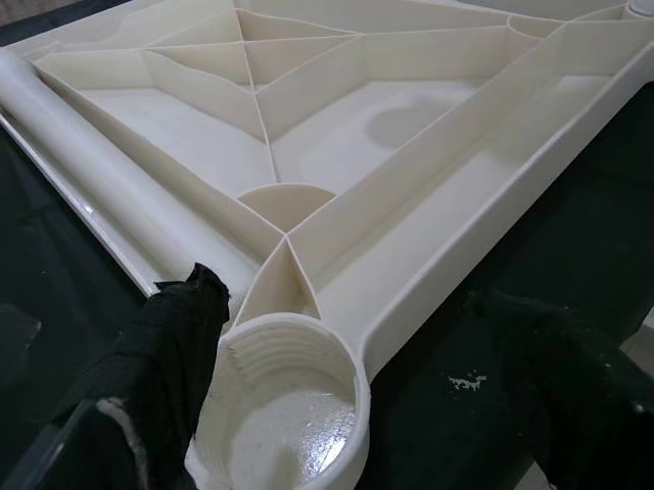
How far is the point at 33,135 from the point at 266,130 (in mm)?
173

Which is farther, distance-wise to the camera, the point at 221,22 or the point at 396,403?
the point at 221,22

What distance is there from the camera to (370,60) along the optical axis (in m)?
0.321

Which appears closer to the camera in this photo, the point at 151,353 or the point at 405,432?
the point at 151,353

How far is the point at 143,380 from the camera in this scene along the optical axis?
6.2 cm

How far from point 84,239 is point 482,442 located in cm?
23.5

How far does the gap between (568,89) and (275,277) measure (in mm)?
253

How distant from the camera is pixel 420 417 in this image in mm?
164

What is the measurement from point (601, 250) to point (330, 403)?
0.516 feet

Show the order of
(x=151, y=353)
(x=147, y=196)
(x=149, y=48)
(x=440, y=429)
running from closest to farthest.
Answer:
1. (x=151, y=353)
2. (x=440, y=429)
3. (x=147, y=196)
4. (x=149, y=48)

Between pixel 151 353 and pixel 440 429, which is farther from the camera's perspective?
pixel 440 429

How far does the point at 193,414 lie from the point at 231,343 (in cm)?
6.2

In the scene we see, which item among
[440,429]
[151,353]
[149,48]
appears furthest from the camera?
[149,48]

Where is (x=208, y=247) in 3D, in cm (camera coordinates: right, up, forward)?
(-5.6, 0.0, 19.2)

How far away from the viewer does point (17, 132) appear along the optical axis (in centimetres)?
31.7

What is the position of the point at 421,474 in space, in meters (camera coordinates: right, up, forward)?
(0.033, -0.083, 0.151)

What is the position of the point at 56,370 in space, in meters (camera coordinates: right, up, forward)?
(-0.121, -0.054, 0.183)

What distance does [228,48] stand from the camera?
328 millimetres

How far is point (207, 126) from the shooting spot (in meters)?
0.317

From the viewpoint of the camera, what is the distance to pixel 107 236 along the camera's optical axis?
0.223 m

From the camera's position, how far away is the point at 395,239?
21.6 cm

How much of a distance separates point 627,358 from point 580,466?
0.019m

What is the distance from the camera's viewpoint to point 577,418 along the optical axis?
0.224 ft
